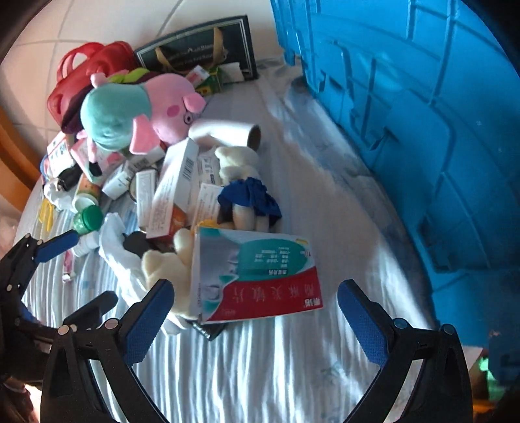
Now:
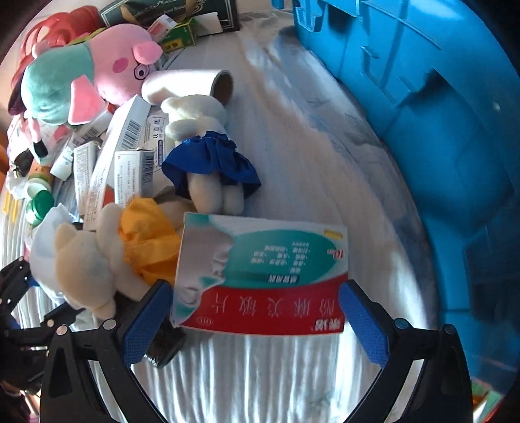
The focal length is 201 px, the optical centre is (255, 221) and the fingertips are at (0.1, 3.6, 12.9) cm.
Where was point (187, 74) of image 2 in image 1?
[227, 126]
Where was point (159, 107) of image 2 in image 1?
[210, 151]
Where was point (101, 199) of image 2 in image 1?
[168, 215]
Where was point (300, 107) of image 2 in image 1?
[310, 152]
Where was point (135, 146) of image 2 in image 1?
[192, 177]
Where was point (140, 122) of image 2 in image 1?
[193, 159]
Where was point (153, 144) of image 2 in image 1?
[206, 177]
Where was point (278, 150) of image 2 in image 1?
[295, 185]
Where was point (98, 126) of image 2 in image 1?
[149, 157]
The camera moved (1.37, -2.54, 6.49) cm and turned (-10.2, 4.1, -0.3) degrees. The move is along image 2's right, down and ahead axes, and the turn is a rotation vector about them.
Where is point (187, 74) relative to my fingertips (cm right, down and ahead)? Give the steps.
Match in image 1: (227, 126)
Lens distortion: too large to triangulate
Estimated depth ≈ 15.1 cm
Right of the camera ≈ -6.8 cm
Down from the camera ≈ -14.6 cm
Offset = (right, down, depth) - fingertips = (-6.8, -14.6, 15.1) - (0.1, 3.6, 12.9) = (-6.9, -18.2, 2.2) cm
Is that point where the fingertips would close? no
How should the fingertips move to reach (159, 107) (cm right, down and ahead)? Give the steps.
Match in image 1: (210, 151)
Lens distortion: too large to triangulate
Estimated depth ≈ 16.6 cm
Right of the camera ≈ -9.9 cm
Down from the camera ≈ -11.8 cm
Offset = (right, down, depth) - fingertips = (-9.9, -11.8, 16.6) - (0.1, 3.6, 12.9) = (-10.0, -15.4, 3.7) cm
Is that point where the fingertips would close? no
